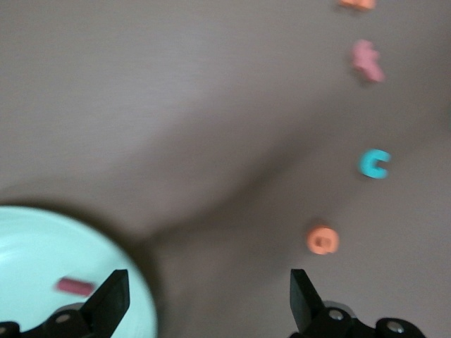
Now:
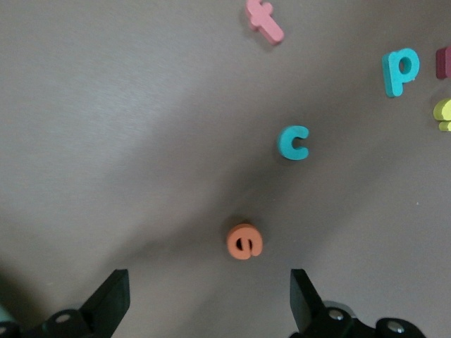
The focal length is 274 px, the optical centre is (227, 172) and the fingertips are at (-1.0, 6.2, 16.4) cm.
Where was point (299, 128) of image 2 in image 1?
[382, 152]
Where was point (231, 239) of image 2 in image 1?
[312, 236]
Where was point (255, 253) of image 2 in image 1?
[331, 250]
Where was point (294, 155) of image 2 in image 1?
[373, 174]
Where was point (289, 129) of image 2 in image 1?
[372, 151]
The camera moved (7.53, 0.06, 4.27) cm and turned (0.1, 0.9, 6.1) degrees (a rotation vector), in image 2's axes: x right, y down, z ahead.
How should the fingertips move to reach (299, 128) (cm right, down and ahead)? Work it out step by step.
Same point in image 1: (382, 152)
Lens distortion: small
With the camera's turn undone = (382, 152) rotated by (-0.1, -0.9, -6.1) degrees = (373, 137)
Parallax in x = 373 - 299 = 74 px
Pixels from centre = 373 - 227 = 146 px
Depth = (focal length × move right - pixels from centre × move ahead) / parallax = (274 × 7.53 - 146 × 4.27) / 74 = (2063.22 - 623.42) / 74 = 1439.8 / 74 = 19.5 cm
Right of the camera = (x - centre x) × depth / focal length = (299 - 227) × 19.5 / 274 = 5.1 cm
Down from the camera = (y - centre y) × depth / focal length = (128 - 172) × 19.5 / 274 = -3.1 cm
From the fingertips = (right, down, depth) - fingertips = (5.1, -3.1, 19.5) - (-1.0, 6.2, 16.4) = (6.1, -9.3, 3.1) cm
Is that point where the fingertips would close? no
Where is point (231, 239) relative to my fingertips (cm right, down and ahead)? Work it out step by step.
Same point in image 1: (312, 236)
Lens distortion: small
With the camera's turn undone = (312, 236) rotated by (-0.1, -0.9, -6.1) degrees = (314, 227)
Parallax in x = 314 - 231 = 83 px
Pixels from centre = 314 - 227 = 87 px
Depth = (focal length × move right - pixels from centre × move ahead) / parallax = (274 × 7.53 - 87 × 4.27) / 83 = (2063.22 - 371.49) / 83 = 1691.73 / 83 = 20.4 cm
Right of the camera = (x - centre x) × depth / focal length = (231 - 227) × 20.4 / 274 = 0.3 cm
Down from the camera = (y - centre y) × depth / focal length = (239 - 172) × 20.4 / 274 = 5.0 cm
From the fingertips = (right, down, depth) - fingertips = (0.3, 5.0, 20.4) - (-1.0, 6.2, 16.4) = (1.3, -1.2, 4.0) cm
Is that point where the fingertips would close? no
